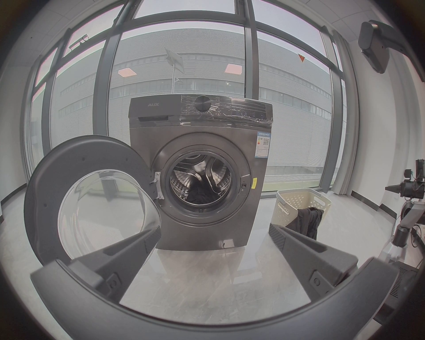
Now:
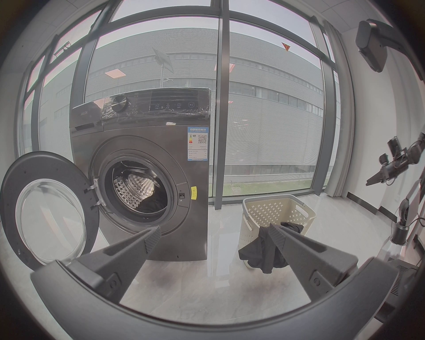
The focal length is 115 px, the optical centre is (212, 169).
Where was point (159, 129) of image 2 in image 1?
[236, 131]
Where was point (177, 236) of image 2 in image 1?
[230, 223]
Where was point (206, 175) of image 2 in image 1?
[264, 170]
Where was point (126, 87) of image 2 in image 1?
[158, 85]
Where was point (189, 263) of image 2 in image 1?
[231, 250]
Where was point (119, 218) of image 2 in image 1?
[176, 211]
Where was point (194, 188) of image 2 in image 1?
[255, 179]
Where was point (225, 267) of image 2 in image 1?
[262, 251]
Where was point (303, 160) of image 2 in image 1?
[310, 161]
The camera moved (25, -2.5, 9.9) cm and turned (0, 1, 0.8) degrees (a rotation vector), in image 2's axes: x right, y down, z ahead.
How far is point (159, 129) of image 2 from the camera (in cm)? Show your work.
In image 1: (236, 131)
Lens distortion: too large to triangulate
Estimated depth: about 32.9 cm
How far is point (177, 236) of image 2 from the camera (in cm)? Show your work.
In image 1: (230, 223)
Lens distortion: too large to triangulate
Estimated depth: about 47.1 cm
